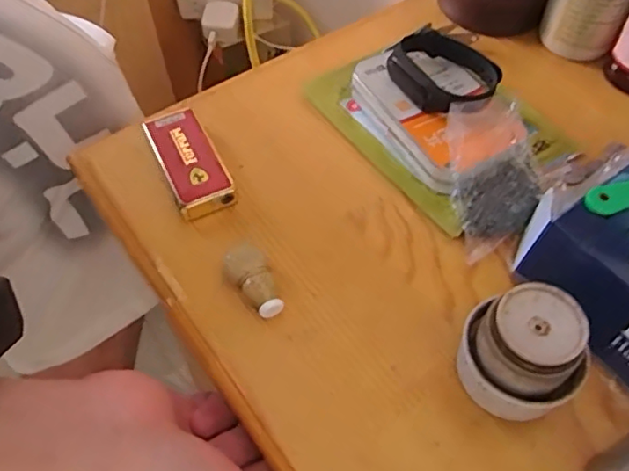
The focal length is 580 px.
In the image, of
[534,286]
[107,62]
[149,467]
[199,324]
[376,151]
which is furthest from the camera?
[107,62]

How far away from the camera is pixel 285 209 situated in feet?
1.103

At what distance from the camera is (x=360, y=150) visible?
35.6 centimetres

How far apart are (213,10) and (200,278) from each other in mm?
510

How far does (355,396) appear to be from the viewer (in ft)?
0.882

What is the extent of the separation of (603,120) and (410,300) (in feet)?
0.611

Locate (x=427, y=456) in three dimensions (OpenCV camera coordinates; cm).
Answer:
(5.0, 9.7, 25.2)

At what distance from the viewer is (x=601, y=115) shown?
1.226 feet

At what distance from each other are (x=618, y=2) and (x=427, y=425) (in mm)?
289

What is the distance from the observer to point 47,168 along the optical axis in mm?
389

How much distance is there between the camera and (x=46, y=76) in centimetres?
37.4

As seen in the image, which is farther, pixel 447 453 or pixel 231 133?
pixel 231 133

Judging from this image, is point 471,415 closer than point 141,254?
Yes

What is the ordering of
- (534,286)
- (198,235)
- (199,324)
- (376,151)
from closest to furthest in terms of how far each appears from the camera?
(534,286), (199,324), (198,235), (376,151)

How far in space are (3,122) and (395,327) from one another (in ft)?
0.903

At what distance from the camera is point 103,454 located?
0.696 ft

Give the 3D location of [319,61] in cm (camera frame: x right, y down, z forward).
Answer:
(0.4, -12.3, 40.8)

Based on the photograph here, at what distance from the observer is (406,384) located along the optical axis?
27.2 cm

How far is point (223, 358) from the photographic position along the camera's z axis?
281mm

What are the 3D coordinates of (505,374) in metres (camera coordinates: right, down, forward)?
(0.078, 0.057, 0.236)

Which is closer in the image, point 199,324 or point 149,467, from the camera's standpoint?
point 149,467

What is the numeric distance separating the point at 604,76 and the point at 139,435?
365mm

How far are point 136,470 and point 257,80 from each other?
0.889ft
